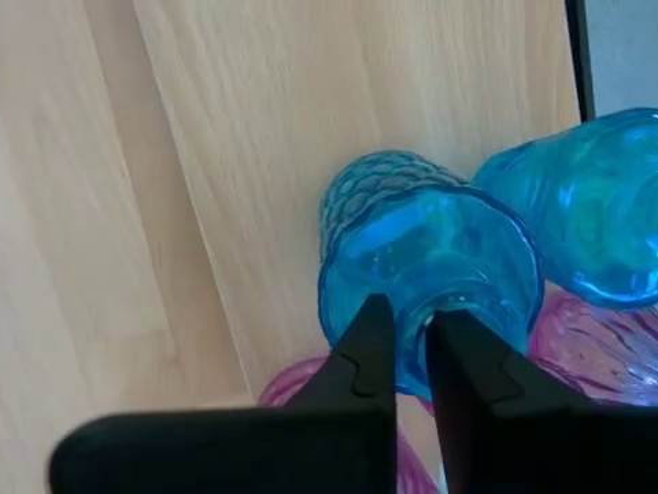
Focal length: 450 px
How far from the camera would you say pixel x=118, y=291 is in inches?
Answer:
9.2 inches
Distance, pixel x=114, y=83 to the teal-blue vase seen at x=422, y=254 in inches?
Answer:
7.5 inches
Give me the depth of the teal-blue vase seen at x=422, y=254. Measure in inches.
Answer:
4.2 inches
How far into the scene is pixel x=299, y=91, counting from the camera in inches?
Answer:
7.7 inches
